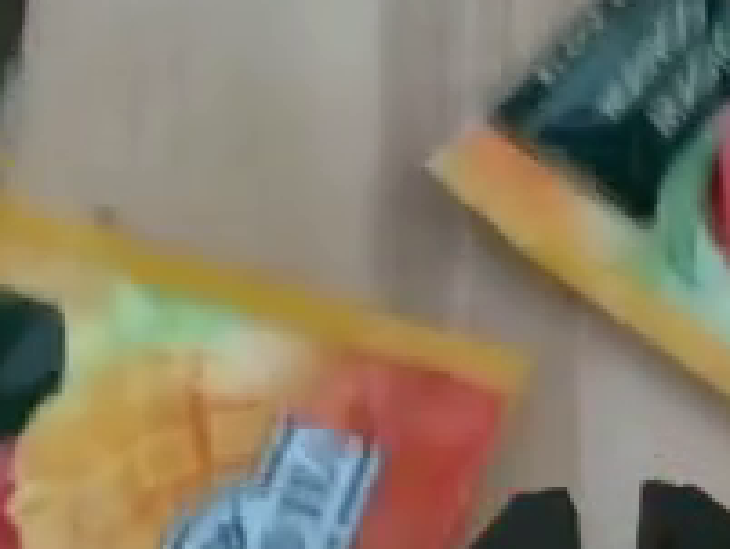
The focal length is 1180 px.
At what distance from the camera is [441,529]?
12.5 cm

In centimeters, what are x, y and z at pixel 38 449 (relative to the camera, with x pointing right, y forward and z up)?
(-3.5, 13.1, -1.9)

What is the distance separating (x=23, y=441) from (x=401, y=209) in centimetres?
5.1

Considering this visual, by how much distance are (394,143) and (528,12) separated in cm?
2.8

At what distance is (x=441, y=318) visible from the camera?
5.43 inches

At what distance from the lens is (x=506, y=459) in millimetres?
129

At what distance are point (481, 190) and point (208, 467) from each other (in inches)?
1.83

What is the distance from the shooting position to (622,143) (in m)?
0.146

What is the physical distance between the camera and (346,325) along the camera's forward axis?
0.448 ft

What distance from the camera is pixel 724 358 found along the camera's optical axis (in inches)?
5.23

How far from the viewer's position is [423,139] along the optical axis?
0.150 metres

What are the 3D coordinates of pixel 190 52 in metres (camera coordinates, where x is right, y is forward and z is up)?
(-0.022, 0.157, 0.029)

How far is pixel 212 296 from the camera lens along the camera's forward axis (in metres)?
0.139

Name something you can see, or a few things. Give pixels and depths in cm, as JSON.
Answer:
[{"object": "orange sachet", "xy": [49, 518], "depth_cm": 12.7}]
